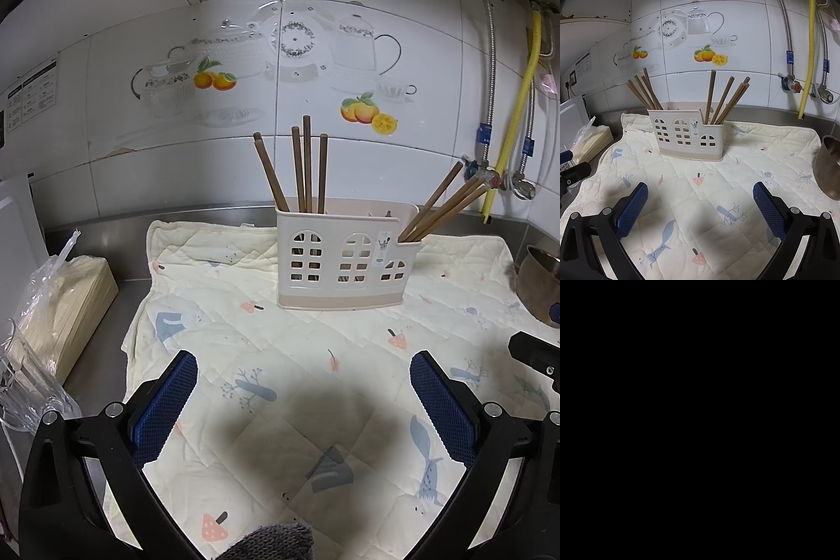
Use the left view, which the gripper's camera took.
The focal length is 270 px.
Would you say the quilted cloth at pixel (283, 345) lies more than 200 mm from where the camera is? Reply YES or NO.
YES

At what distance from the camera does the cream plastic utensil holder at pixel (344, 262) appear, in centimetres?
about 33.0 cm

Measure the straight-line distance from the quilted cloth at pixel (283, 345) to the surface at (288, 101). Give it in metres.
about 0.347 m

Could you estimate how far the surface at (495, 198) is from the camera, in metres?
about 0.432 m

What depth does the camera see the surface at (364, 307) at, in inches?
about 14.6 in

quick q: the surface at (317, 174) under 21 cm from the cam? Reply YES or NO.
NO

